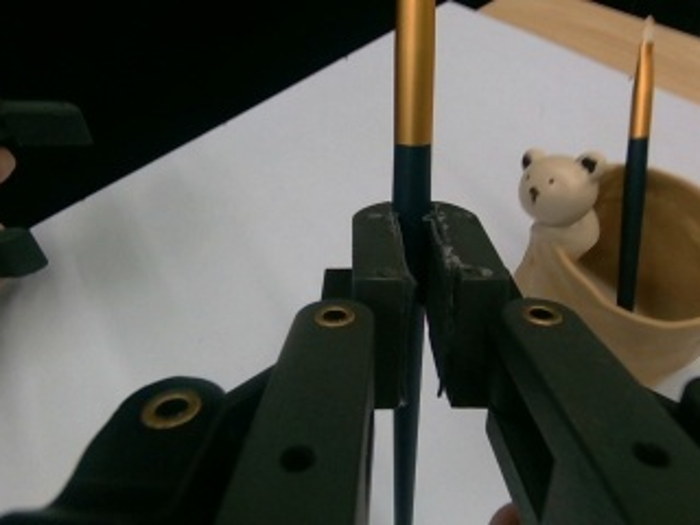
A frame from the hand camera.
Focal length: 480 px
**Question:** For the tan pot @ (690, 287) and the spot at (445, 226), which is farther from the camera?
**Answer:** the tan pot @ (690, 287)

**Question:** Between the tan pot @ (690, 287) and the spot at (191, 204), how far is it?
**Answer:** 317mm

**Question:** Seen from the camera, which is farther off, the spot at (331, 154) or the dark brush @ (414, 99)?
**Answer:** the spot at (331, 154)

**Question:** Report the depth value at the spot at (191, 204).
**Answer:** 362mm

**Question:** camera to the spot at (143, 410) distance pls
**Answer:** 61mm

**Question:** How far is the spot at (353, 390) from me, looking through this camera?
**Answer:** 60mm

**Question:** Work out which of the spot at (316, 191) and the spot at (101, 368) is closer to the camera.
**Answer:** the spot at (101, 368)

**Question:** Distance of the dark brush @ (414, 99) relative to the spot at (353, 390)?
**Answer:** 55mm

